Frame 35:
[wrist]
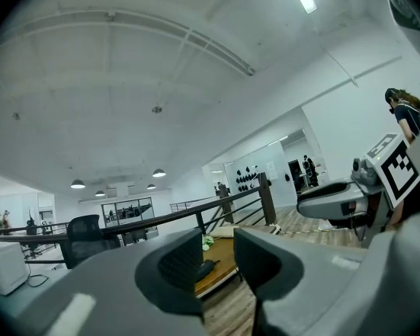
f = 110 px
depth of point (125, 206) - 4.6 metres
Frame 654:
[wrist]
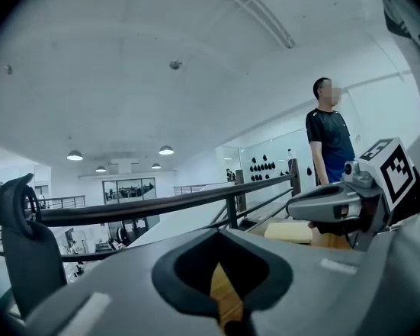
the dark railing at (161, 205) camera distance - 0.5 metres
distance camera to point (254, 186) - 0.9 metres
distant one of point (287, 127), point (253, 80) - point (287, 127)
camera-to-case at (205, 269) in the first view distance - 0.5 metres
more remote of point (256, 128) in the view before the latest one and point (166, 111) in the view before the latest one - point (166, 111) in the view before the latest one
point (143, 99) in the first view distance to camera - 2.2 metres
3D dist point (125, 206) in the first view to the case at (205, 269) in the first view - 5.9 metres
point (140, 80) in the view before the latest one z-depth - 1.8 metres
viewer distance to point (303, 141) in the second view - 2.8 metres
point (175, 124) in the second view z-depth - 3.7 metres
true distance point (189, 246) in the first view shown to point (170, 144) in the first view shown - 4.4 metres
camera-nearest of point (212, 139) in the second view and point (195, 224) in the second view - point (195, 224) in the second view
